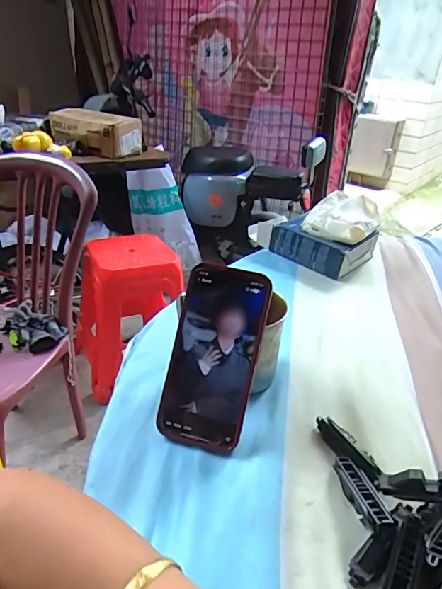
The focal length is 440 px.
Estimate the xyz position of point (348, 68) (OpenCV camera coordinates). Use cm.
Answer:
(73.7, -130.4, 251.8)

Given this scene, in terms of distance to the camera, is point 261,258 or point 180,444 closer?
point 180,444

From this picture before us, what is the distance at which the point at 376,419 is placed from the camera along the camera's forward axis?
0.439m

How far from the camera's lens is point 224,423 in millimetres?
386

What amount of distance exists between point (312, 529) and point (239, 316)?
0.584ft

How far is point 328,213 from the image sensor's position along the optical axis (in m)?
0.730

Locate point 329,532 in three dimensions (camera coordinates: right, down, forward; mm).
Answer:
(81, 178, 327)

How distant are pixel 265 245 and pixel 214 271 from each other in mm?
409

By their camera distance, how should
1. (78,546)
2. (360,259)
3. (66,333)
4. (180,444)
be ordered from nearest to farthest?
(78,546)
(180,444)
(360,259)
(66,333)

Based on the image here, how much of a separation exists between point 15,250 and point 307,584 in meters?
2.077

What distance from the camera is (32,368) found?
106.2 cm

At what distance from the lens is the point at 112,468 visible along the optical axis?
36.9cm

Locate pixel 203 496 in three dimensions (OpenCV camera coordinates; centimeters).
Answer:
(-1.4, 15.9, 34.4)

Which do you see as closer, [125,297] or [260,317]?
[260,317]

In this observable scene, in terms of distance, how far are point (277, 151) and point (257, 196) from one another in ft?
1.822

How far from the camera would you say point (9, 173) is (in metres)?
1.302

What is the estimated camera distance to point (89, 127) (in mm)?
1768

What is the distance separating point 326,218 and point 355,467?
17.91 inches

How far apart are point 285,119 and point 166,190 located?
3.107ft

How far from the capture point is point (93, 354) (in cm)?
189.6

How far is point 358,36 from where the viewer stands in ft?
8.027

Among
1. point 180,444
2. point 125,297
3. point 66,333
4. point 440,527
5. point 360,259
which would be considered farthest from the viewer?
point 125,297

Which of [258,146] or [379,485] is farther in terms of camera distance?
[258,146]
